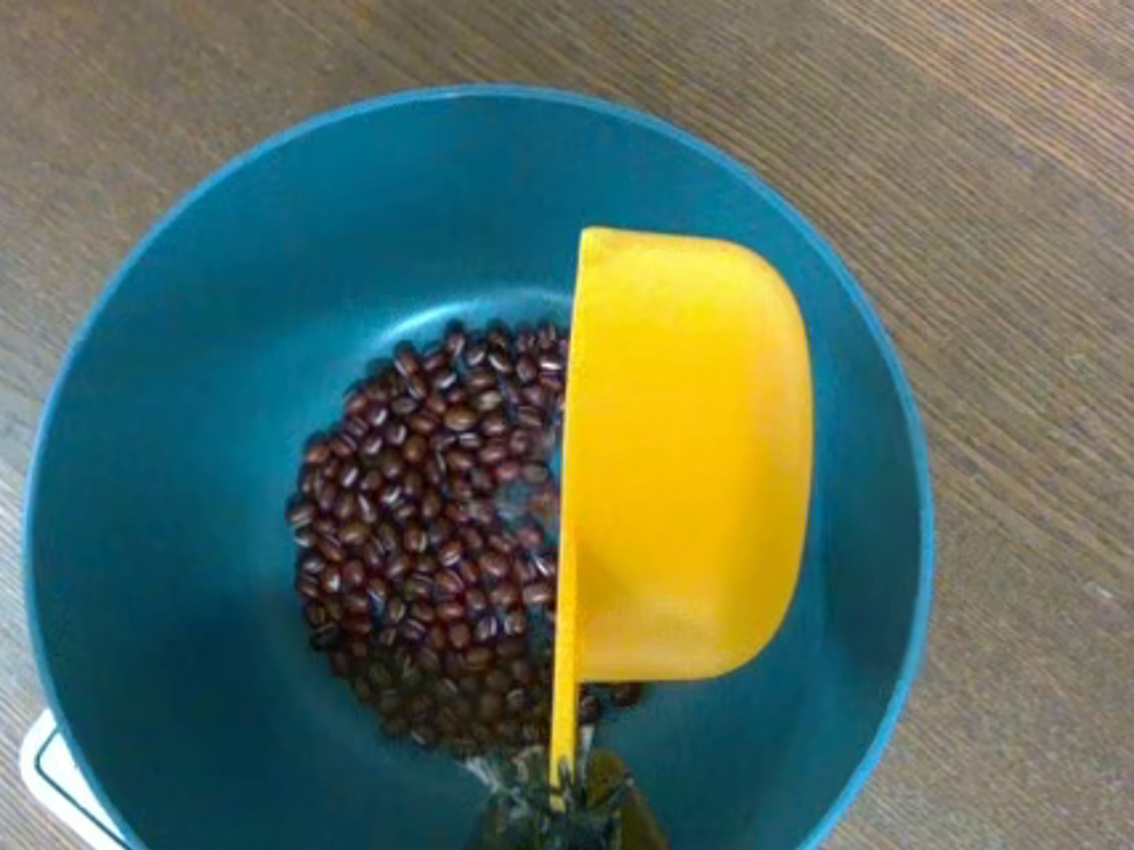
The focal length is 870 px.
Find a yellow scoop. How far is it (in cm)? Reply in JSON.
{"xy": [689, 362], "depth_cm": 10.7}
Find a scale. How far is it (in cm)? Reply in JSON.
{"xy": [51, 774], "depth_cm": 24.1}
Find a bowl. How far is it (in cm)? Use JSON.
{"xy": [389, 224], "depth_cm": 19.5}
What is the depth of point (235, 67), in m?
0.283
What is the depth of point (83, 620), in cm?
16.8
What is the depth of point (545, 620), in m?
0.213
